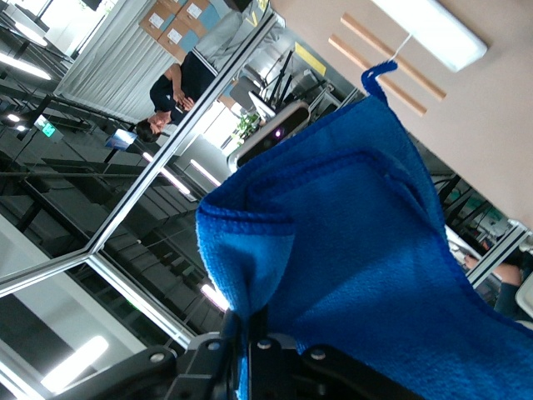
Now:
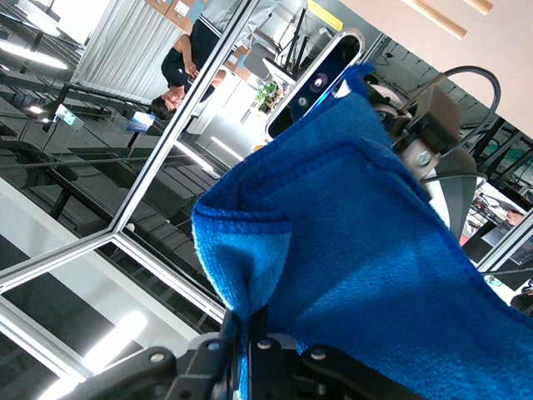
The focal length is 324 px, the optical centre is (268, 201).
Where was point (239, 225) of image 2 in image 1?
moved
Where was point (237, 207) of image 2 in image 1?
moved
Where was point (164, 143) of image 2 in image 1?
[151, 171]
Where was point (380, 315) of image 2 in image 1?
moved
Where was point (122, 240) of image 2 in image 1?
[96, 260]
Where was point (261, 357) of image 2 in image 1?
on the gripper
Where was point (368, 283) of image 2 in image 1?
moved
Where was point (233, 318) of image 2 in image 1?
on the gripper
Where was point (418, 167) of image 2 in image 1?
hidden
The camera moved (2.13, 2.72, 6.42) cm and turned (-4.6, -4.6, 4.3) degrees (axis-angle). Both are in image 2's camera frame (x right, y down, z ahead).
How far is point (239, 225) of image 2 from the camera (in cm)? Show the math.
Match in image 1: it moved, so can't triangulate
Depth by eye ≈ 13.0 cm
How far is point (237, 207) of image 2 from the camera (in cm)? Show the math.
Match in image 1: it moved, so can't triangulate
Depth by eye ≈ 14.6 cm
